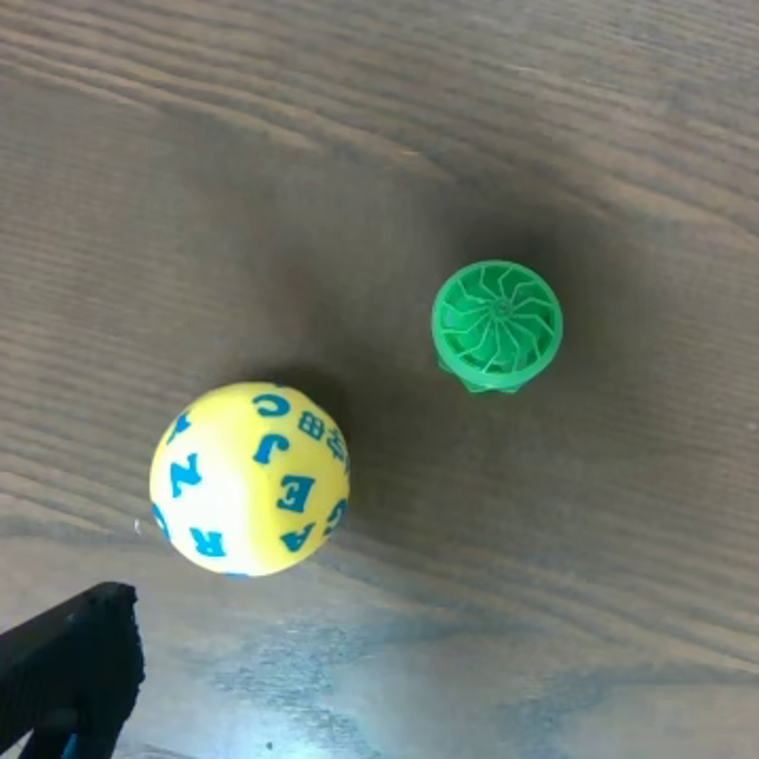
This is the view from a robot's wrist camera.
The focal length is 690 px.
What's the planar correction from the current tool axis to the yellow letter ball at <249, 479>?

Move 6.2 cm left and 4.6 cm down.

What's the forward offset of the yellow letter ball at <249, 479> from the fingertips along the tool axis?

Looks like 10.2 cm.

